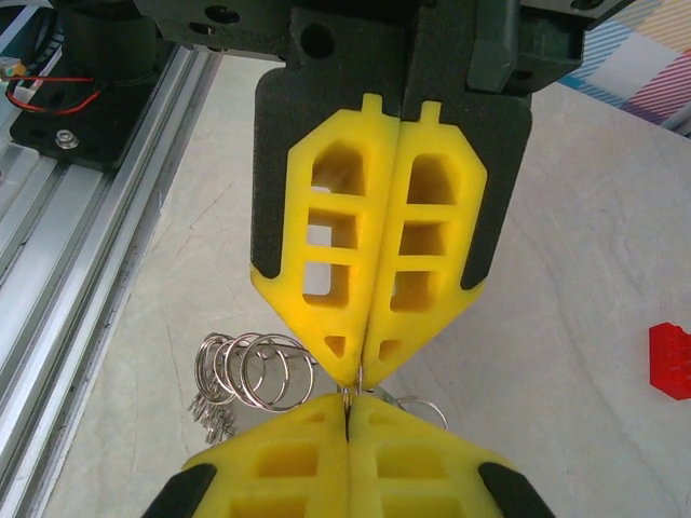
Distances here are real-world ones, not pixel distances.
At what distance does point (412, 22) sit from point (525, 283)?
1.173 feet

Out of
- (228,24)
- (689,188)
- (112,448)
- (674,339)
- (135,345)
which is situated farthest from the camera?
(689,188)

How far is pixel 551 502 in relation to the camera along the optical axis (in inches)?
11.71

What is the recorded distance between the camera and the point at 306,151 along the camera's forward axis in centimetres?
7.6

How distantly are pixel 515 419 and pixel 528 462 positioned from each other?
0.099 feet

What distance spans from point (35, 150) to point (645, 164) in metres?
0.684

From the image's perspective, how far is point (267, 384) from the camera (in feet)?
0.968

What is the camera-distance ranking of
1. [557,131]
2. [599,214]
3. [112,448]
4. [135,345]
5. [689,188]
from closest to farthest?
[112,448] < [135,345] < [599,214] < [557,131] < [689,188]

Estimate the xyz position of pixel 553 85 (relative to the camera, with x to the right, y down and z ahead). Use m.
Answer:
(0.297, -0.244, 0.586)

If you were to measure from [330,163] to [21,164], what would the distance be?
29.3 centimetres

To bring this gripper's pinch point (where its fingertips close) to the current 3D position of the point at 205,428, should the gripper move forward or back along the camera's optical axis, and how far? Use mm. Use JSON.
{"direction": "forward", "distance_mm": 154}

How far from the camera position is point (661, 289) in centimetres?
45.3

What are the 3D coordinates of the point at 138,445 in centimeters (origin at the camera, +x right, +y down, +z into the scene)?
(-11.1, 10.2, 23.2)

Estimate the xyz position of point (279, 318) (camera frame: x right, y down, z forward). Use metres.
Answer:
(-0.042, 0.040, 0.292)

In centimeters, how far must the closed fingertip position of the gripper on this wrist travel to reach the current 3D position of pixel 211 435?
18.2

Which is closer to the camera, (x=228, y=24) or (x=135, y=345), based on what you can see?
(x=228, y=24)

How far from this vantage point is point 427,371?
0.313 metres

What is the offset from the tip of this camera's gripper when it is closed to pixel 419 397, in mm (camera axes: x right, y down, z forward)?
(55, 63, 208)

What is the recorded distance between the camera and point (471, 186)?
0.272 ft

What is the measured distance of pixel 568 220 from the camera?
1.489 ft

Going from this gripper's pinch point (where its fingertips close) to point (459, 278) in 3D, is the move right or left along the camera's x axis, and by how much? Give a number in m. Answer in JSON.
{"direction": "right", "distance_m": 0.024}

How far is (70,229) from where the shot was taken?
0.900ft

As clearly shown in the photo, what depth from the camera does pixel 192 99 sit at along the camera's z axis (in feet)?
1.179

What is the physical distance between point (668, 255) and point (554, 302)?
0.213 metres

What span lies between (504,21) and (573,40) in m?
0.035

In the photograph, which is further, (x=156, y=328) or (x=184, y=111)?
(x=184, y=111)

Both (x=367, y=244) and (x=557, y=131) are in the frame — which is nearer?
(x=367, y=244)
